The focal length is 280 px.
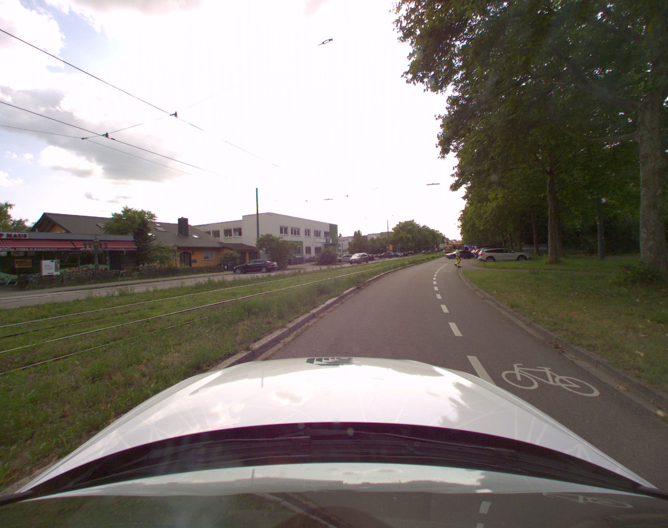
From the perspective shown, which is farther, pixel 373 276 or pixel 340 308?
pixel 373 276

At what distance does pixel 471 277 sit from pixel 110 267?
1227 inches

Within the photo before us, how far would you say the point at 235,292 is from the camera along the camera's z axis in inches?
457

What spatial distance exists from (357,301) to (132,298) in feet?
29.0

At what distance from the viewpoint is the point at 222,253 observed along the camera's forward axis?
121 feet

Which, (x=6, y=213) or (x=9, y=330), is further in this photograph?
(x=6, y=213)

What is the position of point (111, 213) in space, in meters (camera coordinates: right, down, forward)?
(-23.33, -5.24, 28.74)

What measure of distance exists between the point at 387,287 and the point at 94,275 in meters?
23.2

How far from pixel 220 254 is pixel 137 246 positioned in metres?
10.3

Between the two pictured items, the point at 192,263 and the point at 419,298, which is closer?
the point at 419,298

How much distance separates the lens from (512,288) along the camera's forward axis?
9.55 m

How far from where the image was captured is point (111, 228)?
2778cm

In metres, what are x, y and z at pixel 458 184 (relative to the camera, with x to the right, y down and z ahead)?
(7.46, -4.75, 17.15)

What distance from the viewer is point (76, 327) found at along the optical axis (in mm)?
6674

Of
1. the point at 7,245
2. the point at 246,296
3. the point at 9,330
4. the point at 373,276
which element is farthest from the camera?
the point at 7,245

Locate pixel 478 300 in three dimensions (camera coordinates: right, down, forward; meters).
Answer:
(4.24, 1.06, 8.59)

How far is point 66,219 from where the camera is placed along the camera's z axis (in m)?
31.5

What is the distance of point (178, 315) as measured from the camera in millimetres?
7590

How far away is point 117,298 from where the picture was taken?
10.7 meters

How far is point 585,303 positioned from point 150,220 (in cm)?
3561

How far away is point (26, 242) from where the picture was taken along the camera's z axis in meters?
20.8

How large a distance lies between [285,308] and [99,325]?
4515 mm

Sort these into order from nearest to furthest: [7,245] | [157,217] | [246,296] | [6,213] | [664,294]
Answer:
[664,294], [246,296], [7,245], [157,217], [6,213]
